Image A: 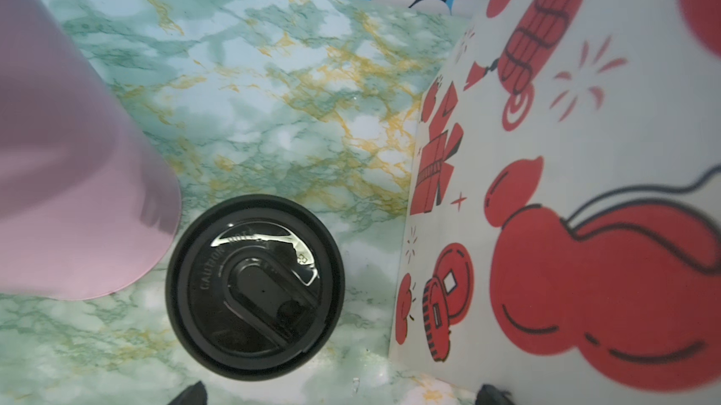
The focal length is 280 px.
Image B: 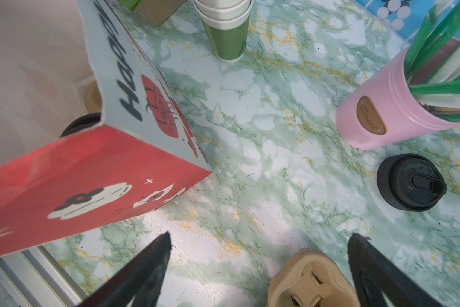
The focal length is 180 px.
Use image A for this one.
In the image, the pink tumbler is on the left.
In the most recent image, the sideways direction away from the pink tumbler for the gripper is left.
